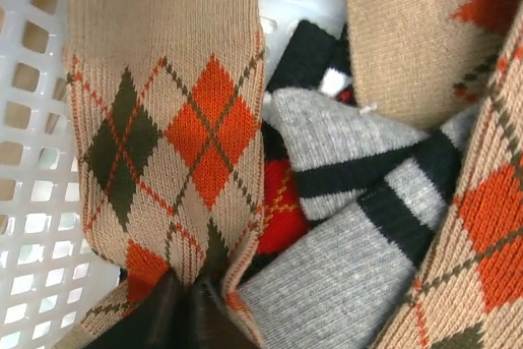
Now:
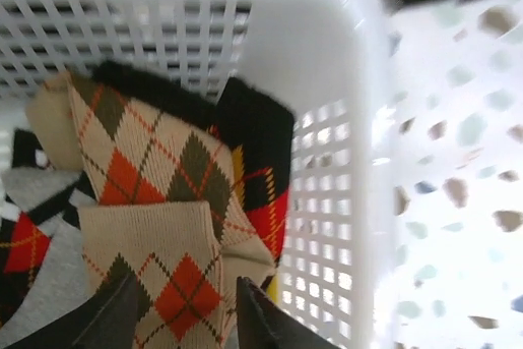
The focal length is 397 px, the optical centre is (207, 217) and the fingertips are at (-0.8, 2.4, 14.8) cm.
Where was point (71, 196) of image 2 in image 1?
[396, 170]
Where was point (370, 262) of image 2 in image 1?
out of view
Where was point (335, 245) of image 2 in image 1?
out of view
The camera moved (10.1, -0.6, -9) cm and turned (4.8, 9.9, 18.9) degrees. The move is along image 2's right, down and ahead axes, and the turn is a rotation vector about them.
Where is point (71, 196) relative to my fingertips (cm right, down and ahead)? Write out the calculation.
In image 1: (396, 170)
Lens distortion: small
Without the rotation = (396, 170) rotated by (-4.8, -9.9, -18.9) degrees = (299, 161)
Parallax in x = 299 - 71 = 228 px
Pixels from centre = 299 - 207 = 92 px
Depth = (focal length * move right - pixels from centre * move ahead) / parallax = (397 * 10.1 - 92 * (-9)) / 228 = (4009.7 - (-828)) / 228 = 4837.7 / 228 = 21.2 cm
Right of the camera = (x - centre x) * depth / focal length = (71 - 207) * 21.2 / 397 = -7.3 cm
Down from the camera = (y - centre y) * depth / focal length = (196 - 217) * 21.2 / 397 = -1.1 cm
Offset = (right, down, depth) - fingertips = (-7.3, -1.1, 21.2) - (-0.8, 2.4, 14.8) = (-6.5, -3.5, 6.4) cm
Between the fingers? no
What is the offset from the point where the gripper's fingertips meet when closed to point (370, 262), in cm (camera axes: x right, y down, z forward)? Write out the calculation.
In image 1: out of view, so can't triangulate
Depth: about 15.3 cm
Right of the camera = (x - centre x) * depth / focal length = (370 - 207) * 15.3 / 397 = 6.3 cm
Down from the camera = (y - centre y) * depth / focal length = (262 - 217) * 15.3 / 397 = 1.7 cm
Offset = (right, down, depth) - fingertips = (6.3, 1.7, 15.3) - (-0.8, 2.4, 14.8) = (7.1, -0.7, 0.5) cm
Between the fingers? no
